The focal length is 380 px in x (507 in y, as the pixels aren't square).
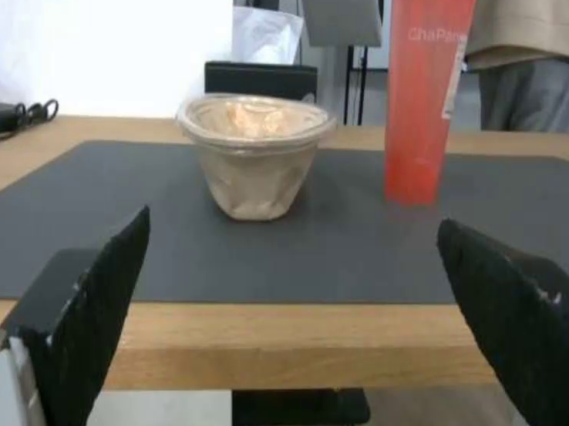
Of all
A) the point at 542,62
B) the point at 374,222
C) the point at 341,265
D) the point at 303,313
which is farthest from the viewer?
the point at 542,62

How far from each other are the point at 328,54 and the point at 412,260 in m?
2.766

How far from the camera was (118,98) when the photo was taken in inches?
30.73

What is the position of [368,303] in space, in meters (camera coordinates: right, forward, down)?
(0.054, 0.244, 0.044)

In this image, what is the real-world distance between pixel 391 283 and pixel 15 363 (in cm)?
23.3

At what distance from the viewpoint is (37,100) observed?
30.01 inches

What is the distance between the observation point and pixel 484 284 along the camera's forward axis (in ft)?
0.335

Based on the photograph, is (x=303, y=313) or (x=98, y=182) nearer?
(x=303, y=313)

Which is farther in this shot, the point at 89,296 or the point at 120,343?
the point at 120,343

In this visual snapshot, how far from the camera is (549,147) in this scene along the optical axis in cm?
72.5

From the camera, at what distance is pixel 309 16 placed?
2.020 metres

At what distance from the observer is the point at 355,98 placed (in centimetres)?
283.3

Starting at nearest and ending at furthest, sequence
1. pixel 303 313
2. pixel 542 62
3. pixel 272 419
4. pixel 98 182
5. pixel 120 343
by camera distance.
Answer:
1. pixel 120 343
2. pixel 303 313
3. pixel 98 182
4. pixel 542 62
5. pixel 272 419

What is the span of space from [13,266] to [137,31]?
0.606m

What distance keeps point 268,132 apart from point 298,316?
23.8 cm

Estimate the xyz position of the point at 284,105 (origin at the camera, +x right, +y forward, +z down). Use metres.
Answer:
(0.000, 0.448, -0.095)

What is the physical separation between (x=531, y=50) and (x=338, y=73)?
6.348 ft

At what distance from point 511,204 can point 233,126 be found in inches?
12.33

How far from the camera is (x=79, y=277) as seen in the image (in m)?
0.087

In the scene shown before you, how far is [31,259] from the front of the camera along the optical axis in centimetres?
25.8

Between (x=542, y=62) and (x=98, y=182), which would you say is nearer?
(x=98, y=182)

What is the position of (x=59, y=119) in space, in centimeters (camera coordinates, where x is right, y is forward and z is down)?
(-44.4, 71.7, -13.8)

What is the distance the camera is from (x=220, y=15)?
0.773 m
